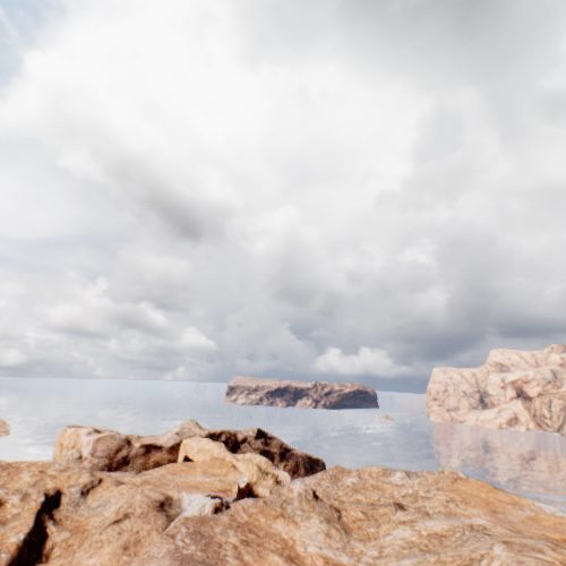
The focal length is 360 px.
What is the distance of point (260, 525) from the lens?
1100 inches

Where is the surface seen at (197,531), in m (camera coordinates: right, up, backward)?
(-5.64, -16.59, -24.16)

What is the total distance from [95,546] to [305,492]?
638 inches

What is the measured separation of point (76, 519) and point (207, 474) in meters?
18.2

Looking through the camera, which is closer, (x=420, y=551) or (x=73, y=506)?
(x=420, y=551)

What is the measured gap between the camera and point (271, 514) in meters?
30.0

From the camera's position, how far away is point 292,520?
29.2 m

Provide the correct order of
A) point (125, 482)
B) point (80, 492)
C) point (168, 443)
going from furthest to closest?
point (168, 443), point (125, 482), point (80, 492)

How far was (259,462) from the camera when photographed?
2356 inches

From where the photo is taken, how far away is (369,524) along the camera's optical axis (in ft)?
100

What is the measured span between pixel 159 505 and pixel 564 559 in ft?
89.6

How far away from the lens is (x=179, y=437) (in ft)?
216

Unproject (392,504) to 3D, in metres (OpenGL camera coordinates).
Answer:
(10.02, -20.68, -33.83)

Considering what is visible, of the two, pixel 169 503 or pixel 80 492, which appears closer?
pixel 169 503

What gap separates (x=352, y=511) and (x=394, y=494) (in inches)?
345

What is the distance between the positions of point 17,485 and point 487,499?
1705 inches

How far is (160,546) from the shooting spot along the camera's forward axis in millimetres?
22486

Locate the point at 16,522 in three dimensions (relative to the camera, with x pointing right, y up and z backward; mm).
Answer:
(-19868, -18095, -27219)

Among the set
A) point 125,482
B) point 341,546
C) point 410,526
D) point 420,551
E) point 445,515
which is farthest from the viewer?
point 125,482

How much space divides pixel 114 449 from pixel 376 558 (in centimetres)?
4666

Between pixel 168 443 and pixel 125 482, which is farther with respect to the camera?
pixel 168 443

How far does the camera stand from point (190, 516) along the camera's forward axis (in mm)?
26020

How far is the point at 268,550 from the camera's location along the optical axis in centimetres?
2413
